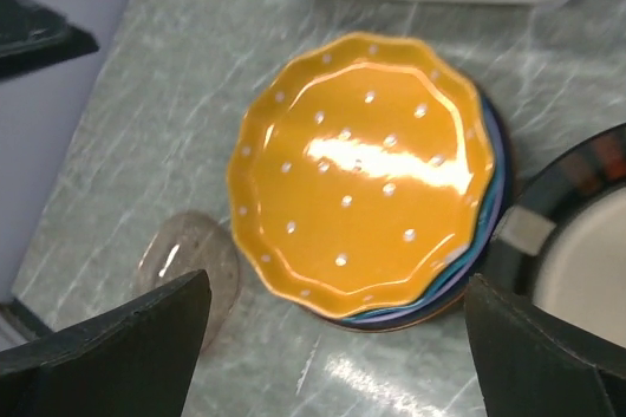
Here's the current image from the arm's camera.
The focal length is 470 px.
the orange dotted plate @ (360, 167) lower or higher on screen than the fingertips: higher
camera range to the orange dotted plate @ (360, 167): 33 centimetres
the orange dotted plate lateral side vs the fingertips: right
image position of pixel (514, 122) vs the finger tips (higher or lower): higher
